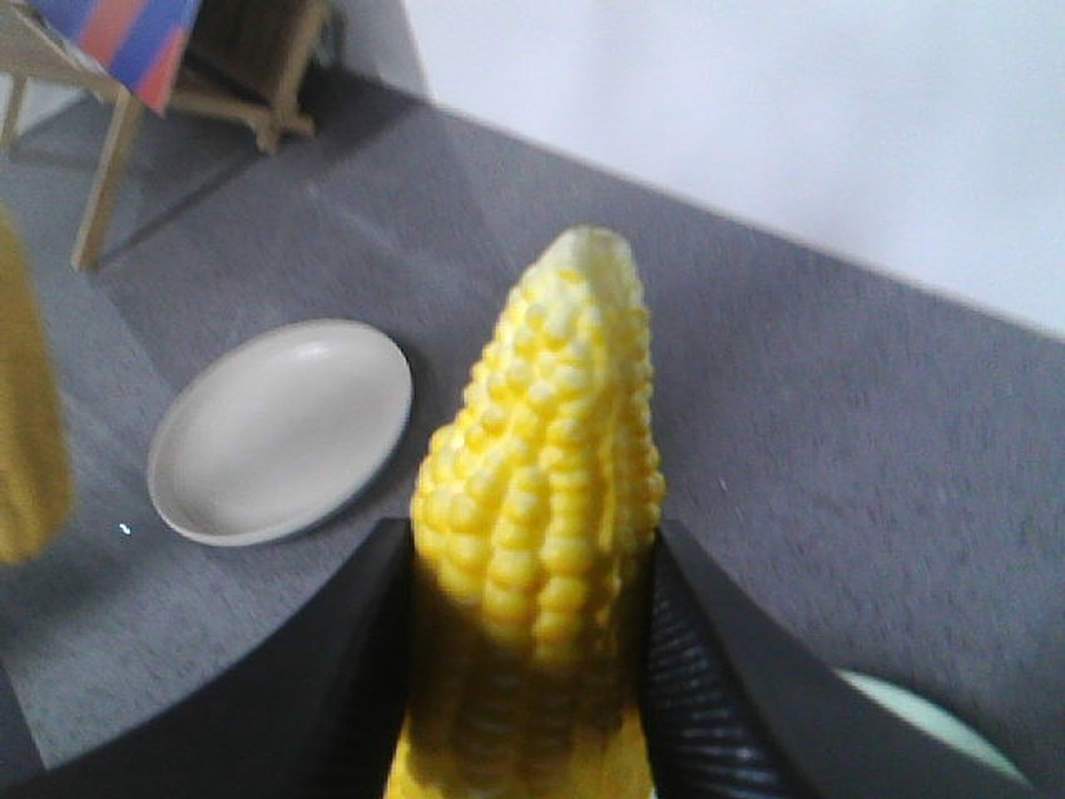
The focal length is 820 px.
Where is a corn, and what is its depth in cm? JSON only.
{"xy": [538, 495], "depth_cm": 10.0}
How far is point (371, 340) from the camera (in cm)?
65.8
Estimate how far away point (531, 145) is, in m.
0.802
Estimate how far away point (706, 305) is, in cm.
59.2
